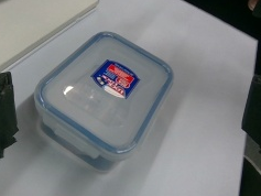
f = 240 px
depth reading for the box at x=105, y=94	7.8 inches
estimated width of the box at x=105, y=94	3.7 inches
